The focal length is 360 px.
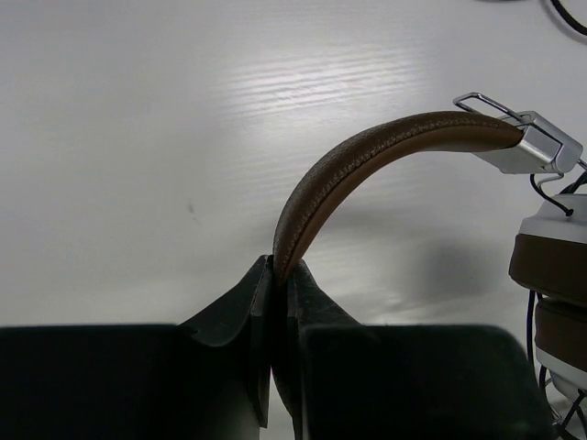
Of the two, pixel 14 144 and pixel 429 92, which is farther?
pixel 429 92

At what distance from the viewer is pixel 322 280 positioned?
24.0cm

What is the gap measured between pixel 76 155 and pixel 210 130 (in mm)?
80

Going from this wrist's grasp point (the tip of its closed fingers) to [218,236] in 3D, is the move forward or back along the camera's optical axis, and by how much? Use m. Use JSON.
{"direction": "forward", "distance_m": 0.078}

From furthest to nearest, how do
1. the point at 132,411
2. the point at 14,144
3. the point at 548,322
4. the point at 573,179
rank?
the point at 573,179 > the point at 14,144 > the point at 548,322 > the point at 132,411

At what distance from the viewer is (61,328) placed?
34 mm

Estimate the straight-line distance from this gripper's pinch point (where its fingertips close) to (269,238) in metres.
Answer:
0.08

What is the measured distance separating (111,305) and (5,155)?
10.6cm

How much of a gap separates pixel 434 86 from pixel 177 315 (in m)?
0.23

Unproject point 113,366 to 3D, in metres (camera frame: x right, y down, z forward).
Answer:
(-0.016, 0.012, 0.031)

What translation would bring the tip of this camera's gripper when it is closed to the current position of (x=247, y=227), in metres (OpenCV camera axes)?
(-0.025, -0.015, 0.080)

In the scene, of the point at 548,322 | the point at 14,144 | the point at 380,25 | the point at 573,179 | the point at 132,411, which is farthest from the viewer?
the point at 573,179

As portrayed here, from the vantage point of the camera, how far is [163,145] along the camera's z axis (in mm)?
219

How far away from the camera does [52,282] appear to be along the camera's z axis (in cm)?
21.3

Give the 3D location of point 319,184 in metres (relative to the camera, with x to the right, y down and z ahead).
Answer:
(0.008, -0.013, 0.120)

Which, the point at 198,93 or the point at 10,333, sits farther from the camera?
the point at 198,93

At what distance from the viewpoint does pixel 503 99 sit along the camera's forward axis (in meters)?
0.26

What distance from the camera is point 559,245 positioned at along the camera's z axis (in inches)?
6.01

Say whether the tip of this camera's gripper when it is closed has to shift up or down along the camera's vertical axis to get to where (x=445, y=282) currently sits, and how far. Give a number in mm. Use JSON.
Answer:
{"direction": "down", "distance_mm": 25}

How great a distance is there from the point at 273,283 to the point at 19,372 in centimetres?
9.3

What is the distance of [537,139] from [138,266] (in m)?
0.21

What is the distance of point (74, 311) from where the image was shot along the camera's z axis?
215 mm

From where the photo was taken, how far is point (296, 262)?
0.12 meters

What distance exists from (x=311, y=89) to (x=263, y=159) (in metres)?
0.06

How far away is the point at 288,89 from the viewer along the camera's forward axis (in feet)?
0.75

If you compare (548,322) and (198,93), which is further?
(198,93)

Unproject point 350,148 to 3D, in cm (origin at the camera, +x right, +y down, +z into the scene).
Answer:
(1.8, -2.6, 12.1)
